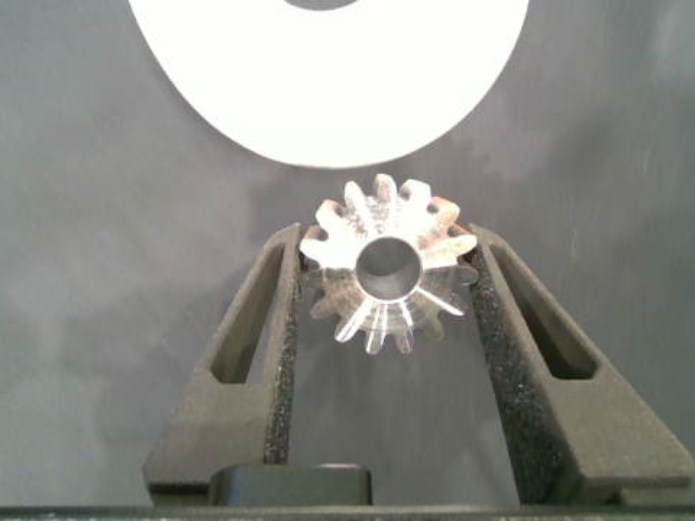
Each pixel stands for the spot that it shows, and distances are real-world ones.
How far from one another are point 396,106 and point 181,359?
0.128m

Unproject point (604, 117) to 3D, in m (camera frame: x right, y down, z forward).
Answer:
(0.092, -0.051, 0.169)

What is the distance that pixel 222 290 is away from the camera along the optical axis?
0.184 meters

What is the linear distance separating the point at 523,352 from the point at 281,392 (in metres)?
0.043

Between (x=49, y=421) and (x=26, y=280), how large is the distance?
0.200 feet

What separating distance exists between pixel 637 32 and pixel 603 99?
2.5cm

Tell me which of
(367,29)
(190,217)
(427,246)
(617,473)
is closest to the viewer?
(617,473)

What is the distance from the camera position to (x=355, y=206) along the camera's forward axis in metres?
0.109

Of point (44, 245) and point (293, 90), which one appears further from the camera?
point (44, 245)

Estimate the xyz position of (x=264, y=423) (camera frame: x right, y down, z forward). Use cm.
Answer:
(-1.2, 2.4, 6.9)

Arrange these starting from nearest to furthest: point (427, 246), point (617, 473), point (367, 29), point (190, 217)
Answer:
point (617, 473)
point (427, 246)
point (367, 29)
point (190, 217)

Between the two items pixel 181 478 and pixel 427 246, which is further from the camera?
pixel 427 246

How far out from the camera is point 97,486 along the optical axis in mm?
198

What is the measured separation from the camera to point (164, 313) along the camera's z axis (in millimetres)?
186

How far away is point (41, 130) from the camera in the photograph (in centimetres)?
17.7

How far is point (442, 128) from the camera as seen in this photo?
0.164 meters

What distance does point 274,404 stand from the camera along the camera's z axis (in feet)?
0.240

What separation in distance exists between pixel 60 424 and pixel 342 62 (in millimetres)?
185

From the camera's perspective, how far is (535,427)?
0.251 ft

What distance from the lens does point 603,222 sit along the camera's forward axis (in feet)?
0.571

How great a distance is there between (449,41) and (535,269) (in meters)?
0.088

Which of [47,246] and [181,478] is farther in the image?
[47,246]

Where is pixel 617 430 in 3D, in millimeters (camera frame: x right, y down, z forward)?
(39, 24, 67)
